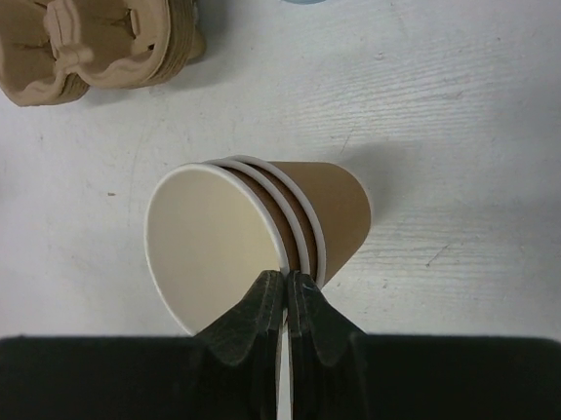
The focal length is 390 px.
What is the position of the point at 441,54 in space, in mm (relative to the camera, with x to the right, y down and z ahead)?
(97, -94, 228)

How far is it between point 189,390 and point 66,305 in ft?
1.834

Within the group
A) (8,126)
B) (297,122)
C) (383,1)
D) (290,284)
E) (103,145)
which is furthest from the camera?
(8,126)

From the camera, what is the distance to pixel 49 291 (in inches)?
20.51

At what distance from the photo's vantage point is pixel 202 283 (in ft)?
0.678

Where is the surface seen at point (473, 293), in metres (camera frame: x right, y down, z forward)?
(0.128, 0.056, 0.250)

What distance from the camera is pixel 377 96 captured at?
0.828ft

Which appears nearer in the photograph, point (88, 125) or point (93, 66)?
point (93, 66)

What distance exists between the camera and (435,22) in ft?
0.742

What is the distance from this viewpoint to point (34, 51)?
1.150 feet

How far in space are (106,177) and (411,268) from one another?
1.040ft

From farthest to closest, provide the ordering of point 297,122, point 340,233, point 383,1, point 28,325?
point 28,325, point 297,122, point 383,1, point 340,233

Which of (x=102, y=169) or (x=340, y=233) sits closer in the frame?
(x=340, y=233)

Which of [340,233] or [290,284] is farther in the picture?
[340,233]

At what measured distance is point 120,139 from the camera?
1.258 feet

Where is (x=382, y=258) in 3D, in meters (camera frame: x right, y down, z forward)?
(0.074, 0.035, 0.276)

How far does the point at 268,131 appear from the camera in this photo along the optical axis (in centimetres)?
29.9

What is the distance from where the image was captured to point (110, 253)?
0.433 metres

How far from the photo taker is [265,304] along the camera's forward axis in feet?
0.335

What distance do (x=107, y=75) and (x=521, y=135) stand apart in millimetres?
276

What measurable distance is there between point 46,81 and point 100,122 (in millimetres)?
73

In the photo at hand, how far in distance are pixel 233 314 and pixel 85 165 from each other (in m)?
0.389

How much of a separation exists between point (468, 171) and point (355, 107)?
0.084 m
